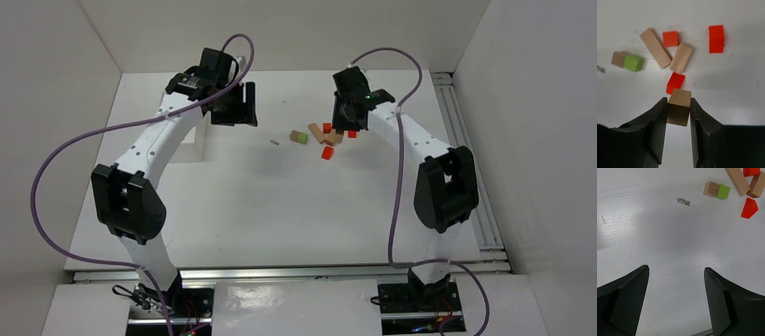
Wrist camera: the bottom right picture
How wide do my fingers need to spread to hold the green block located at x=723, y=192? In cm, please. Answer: 2.4 centimetres
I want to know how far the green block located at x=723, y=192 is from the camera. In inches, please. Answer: 11.9 inches
